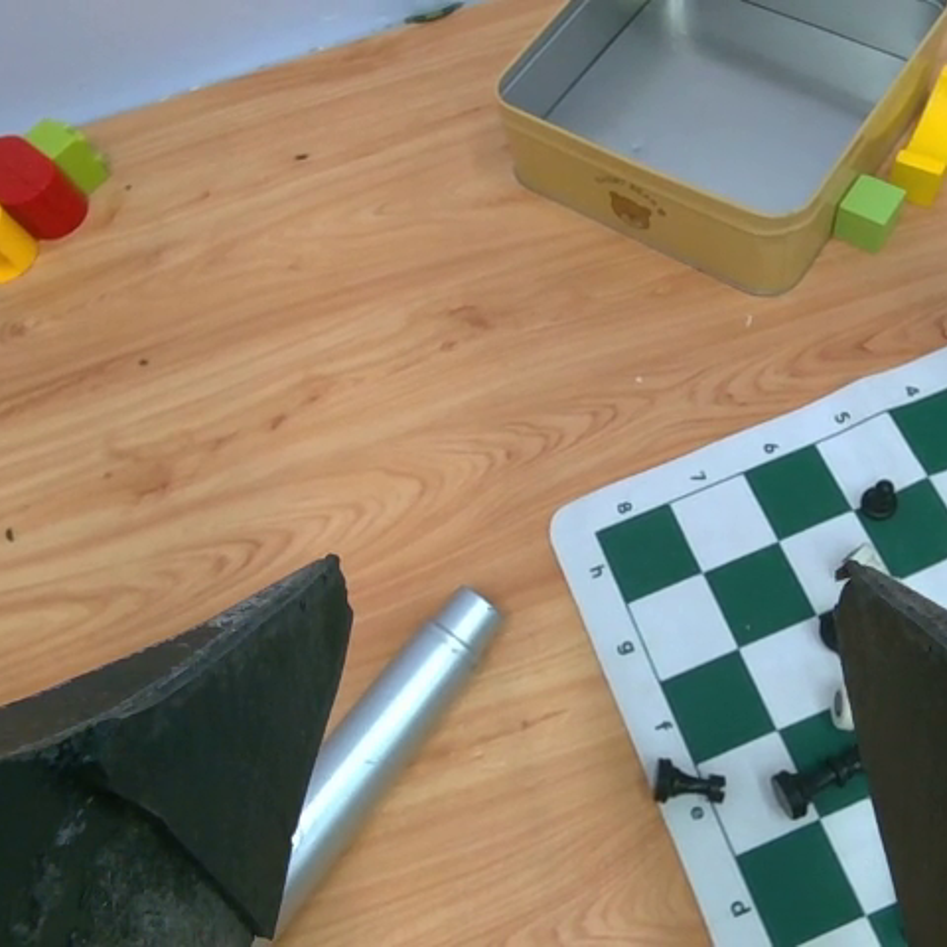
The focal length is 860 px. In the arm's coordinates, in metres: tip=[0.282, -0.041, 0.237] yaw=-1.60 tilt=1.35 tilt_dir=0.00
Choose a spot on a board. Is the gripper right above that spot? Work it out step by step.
Board: pixel (703, 547)
Spot straight below the gripper: (667, 763)
Offset right in the picture ≈ 0.018 m
Offset up in the picture ≈ 0.095 m
Picture right, in the arm's axes = (cos(yaw), sin(yaw)) = (cos(-1.60), sin(-1.60)) = (-0.029, -1.000)
Picture up, in the arm's axes = (-sin(yaw), cos(yaw)) = (1.000, -0.029)
Move = offset right × picture right + offset up × picture up = 0.018 × (-0.029, -1.000) + 0.095 × (1.000, -0.029) = (0.094, -0.021) m
Target = tip + move = (0.282, -0.041) + (0.094, -0.021) = (0.376, -0.062) m
Length of the move = √(0.094² + (-0.021)²) = 0.096 m
Lined up (within 0.02 m)? 0.096 ≥ 0.02, so no
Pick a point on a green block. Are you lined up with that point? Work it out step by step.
Green block: pixel (871, 206)
Spot straight below the gripper: (667, 763)
Offset right in the picture ≈ 0.110 m
Offset up in the picture ≈ 0.261 m
Picture right, in the arm's axes = (cos(yaw), sin(yaw)) = (cos(-1.60), sin(-1.60)) = (-0.029, -1.000)
Picture up, in the arm's axes = (-sin(yaw), cos(yaw)) = (1.000, -0.029)
Move = offset right × picture right + offset up × picture up = 0.110 × (-0.029, -1.000) + 0.261 × (1.000, -0.029) = (0.258, -0.118) m
Target = tip + move = (0.282, -0.041) + (0.258, -0.118) = (0.540, -0.159) m
Length of the move = √(0.258² + (-0.118)²) = 0.284 m
Lined up (within 0.02 m)? 0.284 ≥ 0.02, so no
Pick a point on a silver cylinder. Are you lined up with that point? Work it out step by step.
Silver cylinder: pixel (371, 744)
Spot straight below the gripper: (667, 763)
Offset right in the picture ≈ -0.115 m
Offset up in the picture ≈ 0.005 m
Picture right, in the arm's axes = (cos(yaw), sin(yaw)) = (cos(-1.60), sin(-1.60)) = (-0.029, -1.000)
Picture up, in the arm's axes = (-sin(yaw), cos(yaw)) = (1.000, -0.029)
Move = offset right × picture right + offset up × picture up = -0.115 × (-0.029, -1.000) + 0.005 × (1.000, -0.029) = (0.008, 0.115) m
Target = tip + move = (0.282, -0.041) + (0.008, 0.115) = (0.290, 0.074) m
Length of the move = √(0.008² + 0.115²) = 0.115 m
Lined up (within 0.02 m)? 0.115 ≥ 0.02, so no
